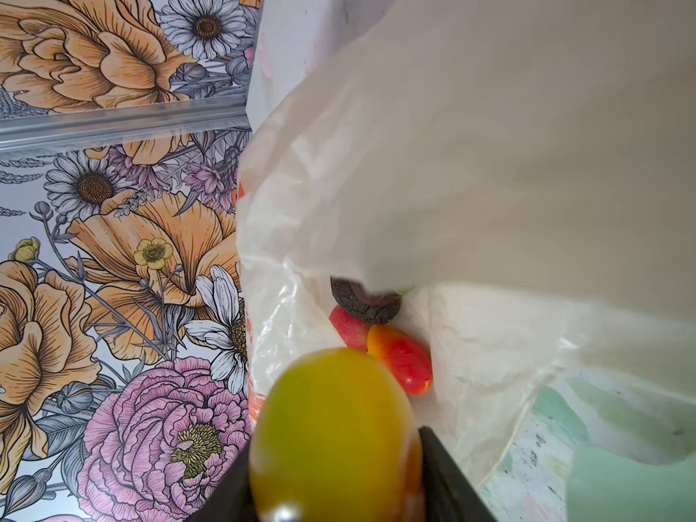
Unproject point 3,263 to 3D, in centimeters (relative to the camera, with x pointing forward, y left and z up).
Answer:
(47.9, 57.6, -0.3)

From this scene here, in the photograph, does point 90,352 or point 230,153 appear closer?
point 90,352

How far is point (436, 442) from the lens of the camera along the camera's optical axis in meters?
0.08

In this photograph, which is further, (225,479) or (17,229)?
(17,229)

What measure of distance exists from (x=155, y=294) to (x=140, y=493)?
35.2 centimetres

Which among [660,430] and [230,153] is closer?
[660,430]

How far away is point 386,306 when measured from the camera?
282 mm

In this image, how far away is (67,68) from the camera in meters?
0.43

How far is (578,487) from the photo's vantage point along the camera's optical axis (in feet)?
0.38

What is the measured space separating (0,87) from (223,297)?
1.396 feet

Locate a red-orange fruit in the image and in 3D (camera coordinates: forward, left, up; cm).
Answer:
(402, 361), at (27.0, -5.1, -8.9)

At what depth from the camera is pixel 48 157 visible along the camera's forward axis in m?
0.52

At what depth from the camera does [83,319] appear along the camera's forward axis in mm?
516

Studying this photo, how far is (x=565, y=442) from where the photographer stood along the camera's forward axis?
0.18m

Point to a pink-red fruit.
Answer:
(348, 327)

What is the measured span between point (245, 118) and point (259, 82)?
0.18 metres

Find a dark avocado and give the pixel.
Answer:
(366, 300)

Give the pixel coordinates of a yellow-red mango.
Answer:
[335, 429]

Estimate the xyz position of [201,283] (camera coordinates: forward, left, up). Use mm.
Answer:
(600, 305, -46)

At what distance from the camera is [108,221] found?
544mm

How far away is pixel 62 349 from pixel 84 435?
5.89 inches
